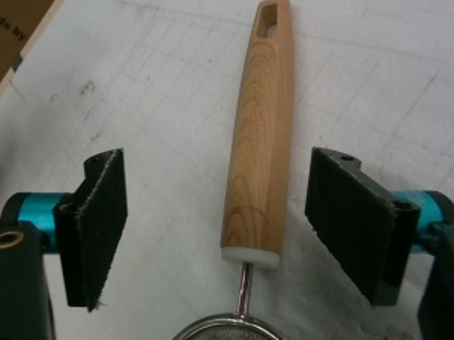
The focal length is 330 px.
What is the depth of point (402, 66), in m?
0.118
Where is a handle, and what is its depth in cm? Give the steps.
Pixel: (262, 140)
Edges: (235, 128), (290, 134)
Apparent size = sqrt((290 - 235)^2 + (134 - 128)^2) = 55 px
True size ≈ 2.2 cm
Depth = focal length * true size / apparent size = 330 * 2.2 / 55 = 13.2 cm
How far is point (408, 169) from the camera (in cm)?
10.5
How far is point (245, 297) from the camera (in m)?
0.119
